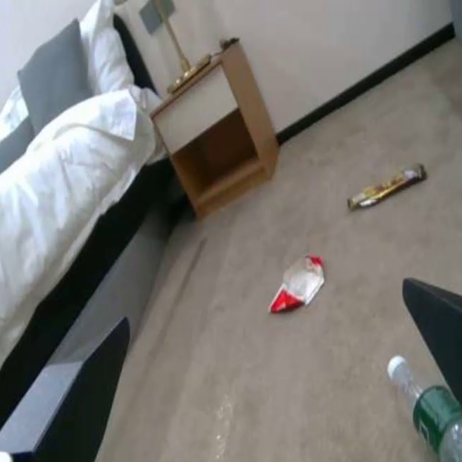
Tell me if the nightstand would slide into a 0.3 meters opening without touching the sides.
Answer: no
